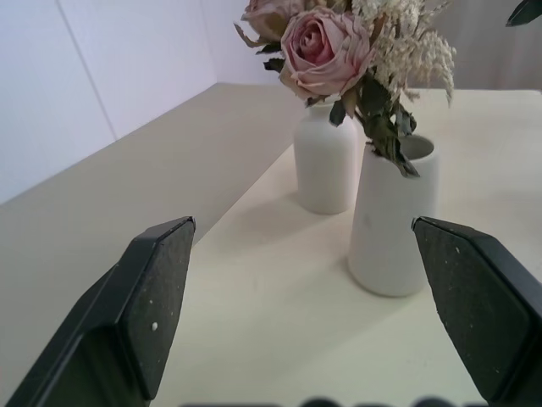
Looking through the camera, point (259,274) is about 13.7 inches away.
In the real scene, point (395,19) and point (238,208) are separated by 12.5 inches, point to point.
The segment joining point (288,205) and point (259,274) has a length of 4.9 inches.
